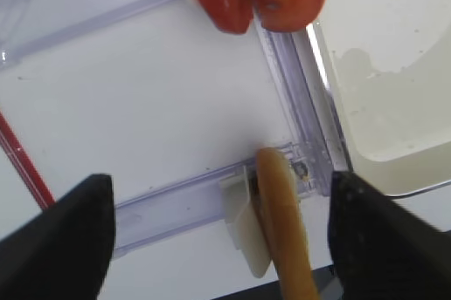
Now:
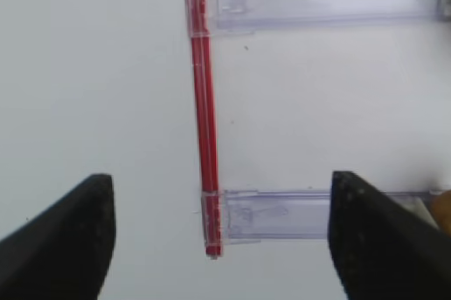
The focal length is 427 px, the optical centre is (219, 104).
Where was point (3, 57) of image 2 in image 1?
out of view
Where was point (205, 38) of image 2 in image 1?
out of view
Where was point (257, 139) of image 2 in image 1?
[77, 159]
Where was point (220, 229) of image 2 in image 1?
hidden
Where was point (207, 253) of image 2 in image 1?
hidden
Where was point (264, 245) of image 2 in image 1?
[136, 255]
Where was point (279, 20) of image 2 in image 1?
[37, 42]
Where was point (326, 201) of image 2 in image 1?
[171, 195]
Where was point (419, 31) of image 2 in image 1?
[173, 10]
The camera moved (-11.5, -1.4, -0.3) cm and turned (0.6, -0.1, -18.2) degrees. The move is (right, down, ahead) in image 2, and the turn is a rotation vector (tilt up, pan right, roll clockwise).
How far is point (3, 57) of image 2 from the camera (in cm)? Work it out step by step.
Match in image 1: out of view, so can't triangulate
Depth ≈ 25.5 cm
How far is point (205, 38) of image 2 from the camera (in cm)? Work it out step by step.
Match in image 1: out of view, so can't triangulate
Depth ≈ 24.2 cm
